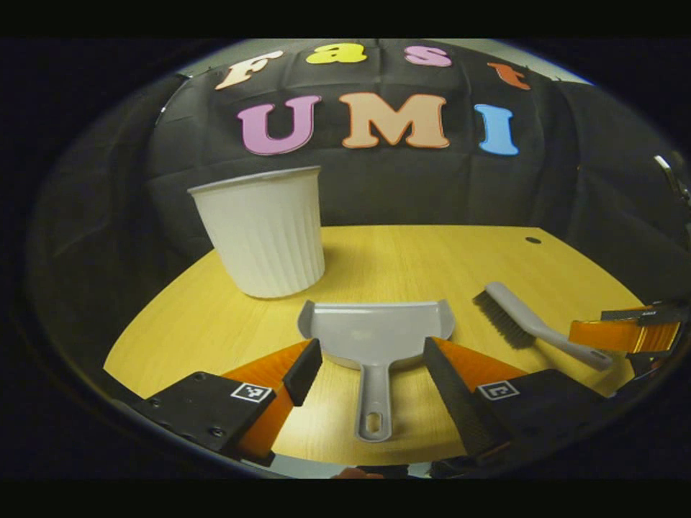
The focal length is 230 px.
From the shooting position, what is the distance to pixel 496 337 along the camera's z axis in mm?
224

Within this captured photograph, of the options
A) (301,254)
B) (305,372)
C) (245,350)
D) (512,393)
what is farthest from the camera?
(301,254)

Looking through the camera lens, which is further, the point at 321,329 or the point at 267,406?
the point at 321,329

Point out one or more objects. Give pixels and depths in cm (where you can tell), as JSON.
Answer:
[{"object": "wooden desktop", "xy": [400, 259]}, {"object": "white ribbed bin", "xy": [263, 230], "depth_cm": 30.1}, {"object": "grey dustpan", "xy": [375, 337], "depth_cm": 26.0}, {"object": "broom", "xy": [522, 322]}]

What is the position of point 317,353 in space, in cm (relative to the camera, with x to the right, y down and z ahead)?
(-2.1, 7.4, 14.7)

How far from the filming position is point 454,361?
102 millimetres

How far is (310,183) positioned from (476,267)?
0.358 metres

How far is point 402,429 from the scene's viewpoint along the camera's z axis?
0.460ft

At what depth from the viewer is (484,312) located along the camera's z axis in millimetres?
274

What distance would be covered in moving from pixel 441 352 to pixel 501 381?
50 mm

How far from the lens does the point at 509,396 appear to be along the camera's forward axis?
5.5 cm

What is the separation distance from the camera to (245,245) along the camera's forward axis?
1.004 feet

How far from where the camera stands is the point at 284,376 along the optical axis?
0.327 ft

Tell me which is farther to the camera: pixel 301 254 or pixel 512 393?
pixel 301 254

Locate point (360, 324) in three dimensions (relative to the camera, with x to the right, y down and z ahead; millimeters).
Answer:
(19, 95, 284)

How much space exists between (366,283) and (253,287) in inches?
7.57

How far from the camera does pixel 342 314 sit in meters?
0.304

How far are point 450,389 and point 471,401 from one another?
0.025m
